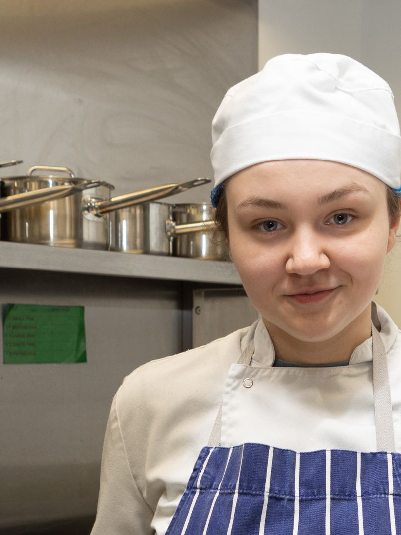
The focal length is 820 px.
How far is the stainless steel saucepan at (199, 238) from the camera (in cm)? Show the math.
Opposite edges: (168, 233), (223, 233)
Physical size ≈ 12.2 cm
Size in the image = 223 - 168 = 55 px
Depth = focal length × physical size / size in the image = 820 × 12.2 / 55 = 181.9 cm
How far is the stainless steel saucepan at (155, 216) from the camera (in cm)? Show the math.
Opposite edges: (109, 249), (209, 180)
Physical size ≈ 26.0 cm
Size in the image = √((209 - 109)² + (249 - 180)²) = 121 px
Depth = focal length × physical size / size in the image = 820 × 26.0 / 121 = 176.2 cm
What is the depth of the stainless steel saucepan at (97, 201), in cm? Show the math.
Opposite edges: (1, 178), (182, 191)
Physical size ≈ 34.1 cm
Size in the image = √((182 - 1)² + (191 - 178)²) = 181 px
Depth = focal length × physical size / size in the image = 820 × 34.1 / 181 = 154.5 cm
